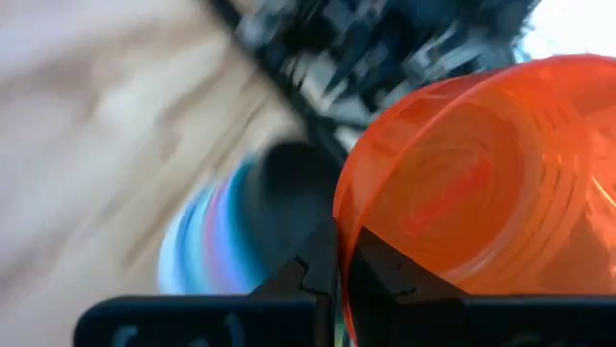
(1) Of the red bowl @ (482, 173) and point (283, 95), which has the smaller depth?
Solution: the red bowl @ (482, 173)
